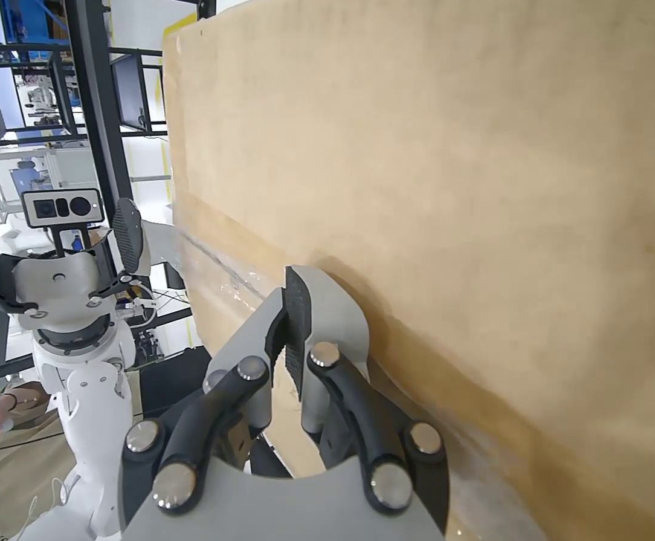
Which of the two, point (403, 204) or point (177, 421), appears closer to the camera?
point (177, 421)

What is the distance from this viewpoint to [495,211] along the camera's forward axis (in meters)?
0.07

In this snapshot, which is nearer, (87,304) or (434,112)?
(434,112)

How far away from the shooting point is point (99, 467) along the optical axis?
34.0 centimetres

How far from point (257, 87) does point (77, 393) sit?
14.49 inches

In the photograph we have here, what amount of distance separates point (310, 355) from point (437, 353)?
43 mm

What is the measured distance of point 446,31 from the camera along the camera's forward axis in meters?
0.07

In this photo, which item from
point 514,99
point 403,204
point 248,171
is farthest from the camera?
point 248,171

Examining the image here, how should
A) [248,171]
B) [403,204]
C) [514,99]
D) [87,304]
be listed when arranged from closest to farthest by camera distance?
[514,99]
[403,204]
[248,171]
[87,304]

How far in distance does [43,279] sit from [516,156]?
0.951ft

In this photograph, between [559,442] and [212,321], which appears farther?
[212,321]

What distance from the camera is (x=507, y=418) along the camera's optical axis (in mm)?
87

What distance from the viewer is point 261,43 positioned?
0.11m

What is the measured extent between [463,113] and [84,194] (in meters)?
0.33

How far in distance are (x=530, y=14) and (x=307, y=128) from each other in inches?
2.74

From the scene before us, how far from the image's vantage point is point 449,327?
92 mm

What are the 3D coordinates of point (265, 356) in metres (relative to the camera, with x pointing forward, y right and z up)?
(0.089, -0.019, -0.027)

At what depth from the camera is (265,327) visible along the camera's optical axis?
0.332 ft

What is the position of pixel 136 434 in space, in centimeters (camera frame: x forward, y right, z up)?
(6.2, -4.3, -3.8)

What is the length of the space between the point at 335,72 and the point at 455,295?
0.08 m

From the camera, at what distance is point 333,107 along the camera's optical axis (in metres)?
0.10

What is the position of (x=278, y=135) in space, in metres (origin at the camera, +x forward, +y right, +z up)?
(0.115, -0.020, 0.054)

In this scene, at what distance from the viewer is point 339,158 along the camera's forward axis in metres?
0.10
